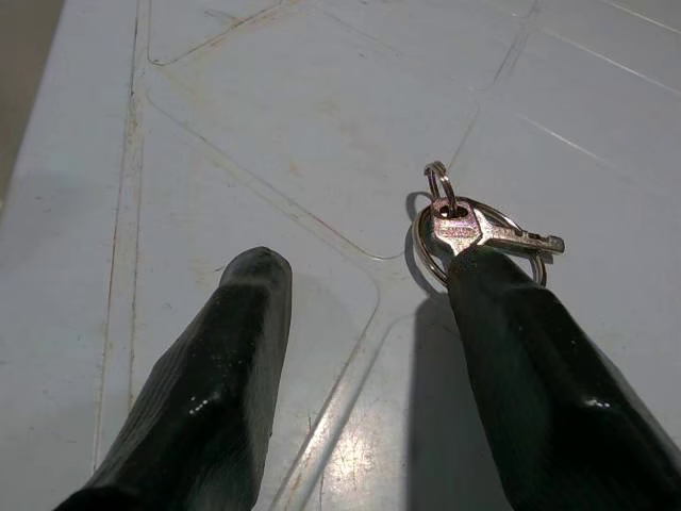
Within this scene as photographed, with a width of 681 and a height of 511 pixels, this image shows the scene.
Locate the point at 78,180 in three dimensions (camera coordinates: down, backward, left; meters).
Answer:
(-0.019, -0.117, 0.073)

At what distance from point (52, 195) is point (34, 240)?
0.014 metres

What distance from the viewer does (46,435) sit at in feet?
0.263

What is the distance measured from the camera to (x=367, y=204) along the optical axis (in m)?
0.130

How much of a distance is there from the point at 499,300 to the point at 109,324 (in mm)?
81

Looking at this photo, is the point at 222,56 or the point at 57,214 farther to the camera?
the point at 222,56

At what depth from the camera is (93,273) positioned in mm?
101

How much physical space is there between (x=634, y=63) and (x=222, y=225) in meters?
0.235

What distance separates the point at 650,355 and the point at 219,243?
120mm

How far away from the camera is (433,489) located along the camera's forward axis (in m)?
0.087

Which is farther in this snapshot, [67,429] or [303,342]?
[303,342]

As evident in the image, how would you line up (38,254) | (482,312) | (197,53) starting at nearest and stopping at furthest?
(482,312), (38,254), (197,53)

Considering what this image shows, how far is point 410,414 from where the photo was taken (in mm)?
95

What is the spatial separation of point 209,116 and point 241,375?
9.8 cm

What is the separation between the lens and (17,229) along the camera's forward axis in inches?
4.05

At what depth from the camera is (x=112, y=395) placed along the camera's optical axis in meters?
0.086

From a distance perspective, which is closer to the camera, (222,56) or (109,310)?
(109,310)

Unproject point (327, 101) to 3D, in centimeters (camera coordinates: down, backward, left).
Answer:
(-5.1, -15.0, 0.6)

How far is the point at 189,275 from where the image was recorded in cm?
10.7

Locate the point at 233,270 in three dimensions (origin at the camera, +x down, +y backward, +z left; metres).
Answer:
(0.005, -0.094, 0.024)

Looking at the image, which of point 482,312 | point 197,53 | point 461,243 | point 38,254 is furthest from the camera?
point 197,53

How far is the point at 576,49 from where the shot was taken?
223 millimetres

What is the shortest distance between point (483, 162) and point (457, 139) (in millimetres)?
12
